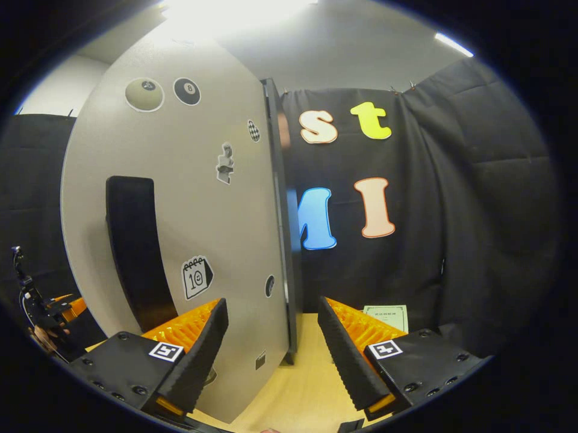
Which is the far one, the spot at (331,119) or the spot at (414,266)?
=> spot at (331,119)
What depth would a depth sensor at the camera report for the spot at (218,237) in m? Leave out the unit.
=> 0.209
Find the depth of the spot at (224,176). Give it in m. Leave out the unit.
=> 0.225
Depth reading at the spot at (409,263) in m? Leave out the unit.
=> 0.739
From where the camera sits, does the spot at (246,80) lie nearer than the spot at (388,166)? Yes or no?
=> yes
